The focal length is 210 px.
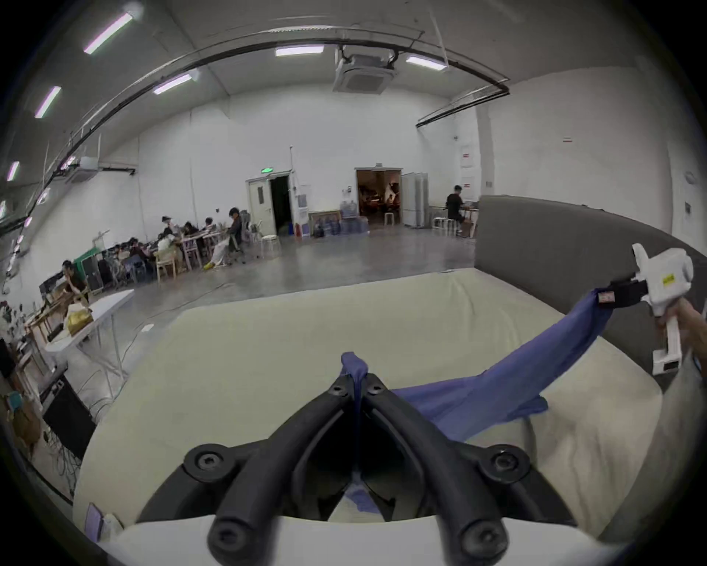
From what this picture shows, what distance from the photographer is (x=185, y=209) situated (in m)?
5.203

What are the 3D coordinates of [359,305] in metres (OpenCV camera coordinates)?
(0.028, 0.101, 0.982)

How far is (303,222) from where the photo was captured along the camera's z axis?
245.54 inches

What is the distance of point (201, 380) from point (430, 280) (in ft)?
3.997

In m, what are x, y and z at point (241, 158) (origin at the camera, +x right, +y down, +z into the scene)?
(-3.510, -3.906, 5.179)

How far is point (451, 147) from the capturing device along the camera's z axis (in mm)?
6311

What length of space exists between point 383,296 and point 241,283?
9.319 ft

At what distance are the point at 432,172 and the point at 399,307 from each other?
24.486 ft

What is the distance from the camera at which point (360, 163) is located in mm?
6062

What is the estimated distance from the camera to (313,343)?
2.420 feet

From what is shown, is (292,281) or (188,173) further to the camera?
(188,173)

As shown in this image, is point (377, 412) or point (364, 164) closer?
point (377, 412)

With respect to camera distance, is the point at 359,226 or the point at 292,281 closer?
the point at 292,281

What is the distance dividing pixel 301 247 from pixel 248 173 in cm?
320.8

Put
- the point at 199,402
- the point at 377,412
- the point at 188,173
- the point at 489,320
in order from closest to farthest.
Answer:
the point at 377,412
the point at 199,402
the point at 489,320
the point at 188,173

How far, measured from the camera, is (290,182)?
5.846 meters

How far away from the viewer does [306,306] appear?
3.350ft

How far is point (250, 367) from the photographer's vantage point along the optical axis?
624 mm

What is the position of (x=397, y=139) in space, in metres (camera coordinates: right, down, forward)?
(1.479, -4.909, 5.952)

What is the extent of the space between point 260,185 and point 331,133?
2809 mm

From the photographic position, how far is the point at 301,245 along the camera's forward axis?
529.3 centimetres

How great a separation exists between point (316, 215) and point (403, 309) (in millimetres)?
5816

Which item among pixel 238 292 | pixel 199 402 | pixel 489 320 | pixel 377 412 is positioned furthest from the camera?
pixel 238 292
